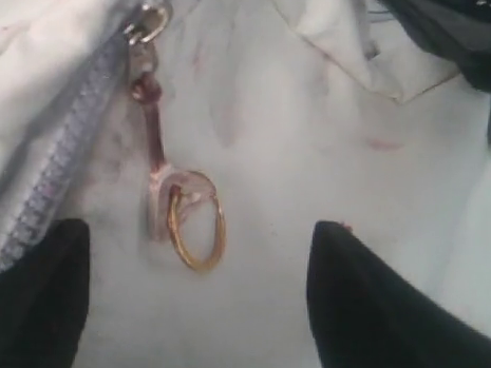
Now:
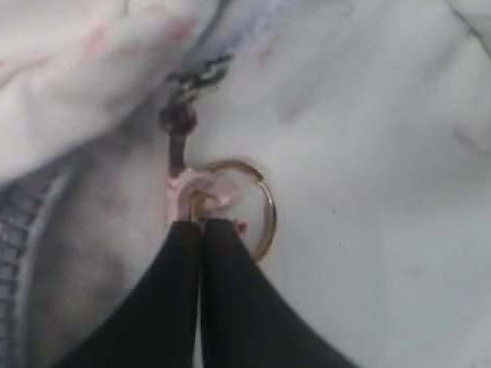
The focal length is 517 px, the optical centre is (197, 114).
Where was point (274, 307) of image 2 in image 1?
on the gripper
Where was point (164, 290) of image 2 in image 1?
on the gripper
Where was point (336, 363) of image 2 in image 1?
on the gripper
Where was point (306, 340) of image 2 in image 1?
on the gripper
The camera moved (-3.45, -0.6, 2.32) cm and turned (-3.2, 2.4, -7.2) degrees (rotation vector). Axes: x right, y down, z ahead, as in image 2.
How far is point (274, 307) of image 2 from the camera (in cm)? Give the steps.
In image 1: it moves with the camera, so can't triangulate
Depth: about 8.1 cm
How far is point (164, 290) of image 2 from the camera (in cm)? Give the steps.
In image 1: it moves with the camera, so can't triangulate
Depth: about 8.4 cm
